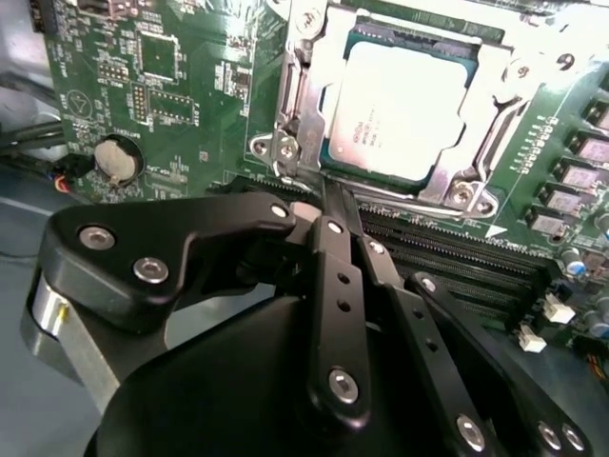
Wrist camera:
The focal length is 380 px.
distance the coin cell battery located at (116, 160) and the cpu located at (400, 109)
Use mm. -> 126mm
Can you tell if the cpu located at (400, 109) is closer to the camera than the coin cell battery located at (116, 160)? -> yes
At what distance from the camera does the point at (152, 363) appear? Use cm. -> 6.3cm
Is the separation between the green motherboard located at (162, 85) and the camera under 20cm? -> yes
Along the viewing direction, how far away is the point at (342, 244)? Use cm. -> 11.5cm
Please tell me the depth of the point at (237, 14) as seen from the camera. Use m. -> 0.132m
